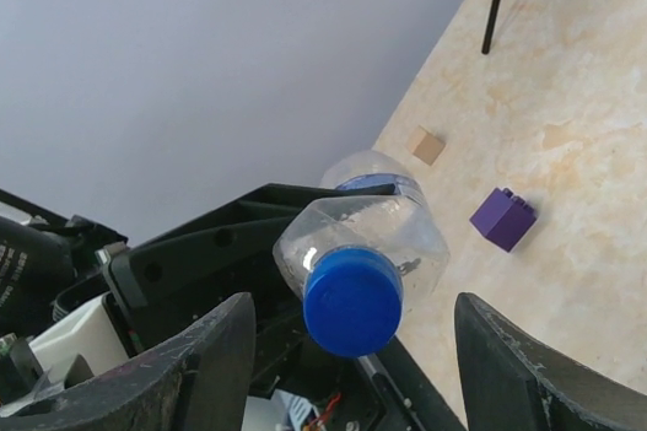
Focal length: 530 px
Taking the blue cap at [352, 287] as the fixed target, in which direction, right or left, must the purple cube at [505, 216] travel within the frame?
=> left
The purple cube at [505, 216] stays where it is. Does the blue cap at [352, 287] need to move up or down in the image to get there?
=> up
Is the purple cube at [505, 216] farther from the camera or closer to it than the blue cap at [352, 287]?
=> farther
